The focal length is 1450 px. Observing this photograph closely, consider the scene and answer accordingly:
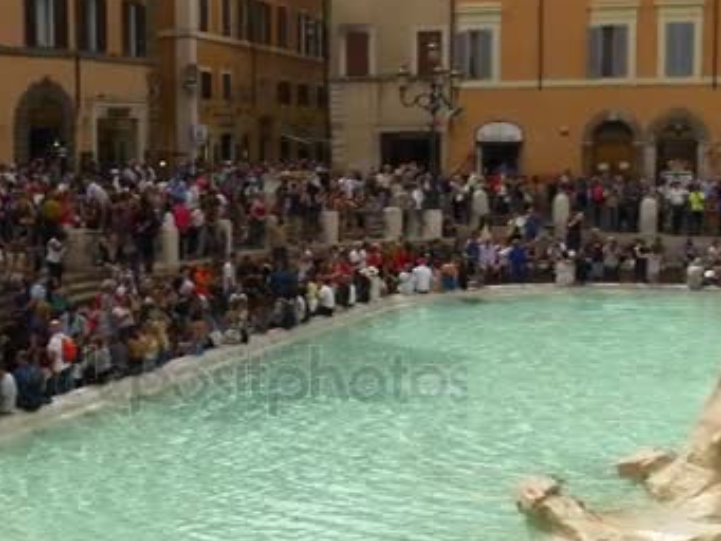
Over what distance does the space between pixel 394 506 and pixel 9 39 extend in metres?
20.3

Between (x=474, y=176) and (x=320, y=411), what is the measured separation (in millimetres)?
19424

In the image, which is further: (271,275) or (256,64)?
(256,64)

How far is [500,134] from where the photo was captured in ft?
139

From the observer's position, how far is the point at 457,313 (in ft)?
91.4

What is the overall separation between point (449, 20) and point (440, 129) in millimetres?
3242

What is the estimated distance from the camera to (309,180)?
32.1m

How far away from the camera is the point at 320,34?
55051 mm

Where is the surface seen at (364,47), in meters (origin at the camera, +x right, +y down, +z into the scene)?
(0.13, -6.80, 44.17)

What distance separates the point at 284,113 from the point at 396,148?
798 centimetres

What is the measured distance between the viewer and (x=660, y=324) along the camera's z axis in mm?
26591

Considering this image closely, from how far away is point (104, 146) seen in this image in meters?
35.2

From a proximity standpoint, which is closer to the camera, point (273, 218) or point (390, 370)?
point (390, 370)

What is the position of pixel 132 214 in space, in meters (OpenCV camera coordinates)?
(-3.95, -0.97, 24.86)

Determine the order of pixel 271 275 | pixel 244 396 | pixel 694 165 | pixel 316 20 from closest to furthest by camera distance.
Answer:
pixel 244 396, pixel 271 275, pixel 694 165, pixel 316 20

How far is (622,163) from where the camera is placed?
4183 cm

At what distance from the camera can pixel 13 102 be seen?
1238 inches

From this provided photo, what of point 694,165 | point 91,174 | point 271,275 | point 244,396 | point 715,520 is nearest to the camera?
point 715,520

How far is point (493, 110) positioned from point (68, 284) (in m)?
21.6

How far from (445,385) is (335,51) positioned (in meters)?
25.6

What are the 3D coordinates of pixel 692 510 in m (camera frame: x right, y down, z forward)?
(3.03, 2.20, 13.52)

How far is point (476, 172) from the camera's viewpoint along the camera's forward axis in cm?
4247

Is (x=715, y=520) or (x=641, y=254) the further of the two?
(x=641, y=254)
